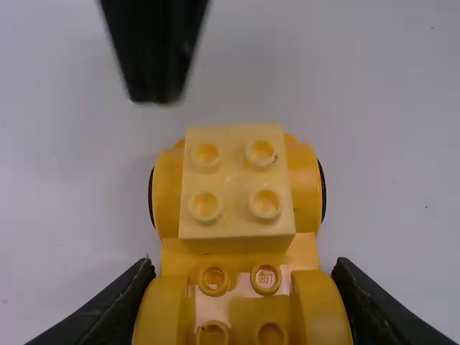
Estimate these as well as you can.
1. how far till the fingertips are even with the wheels near [323, 190]
I need it in cm.
1.6
2. Is the pale yellow block near [237, 179] within a radius of 5.6 cm around the gripper fingertips?
Yes
3. Move the jaws to point at the wheels near [323, 190]: how far each way (cm)? Use signs: + is right and up.
3.0, 2.5
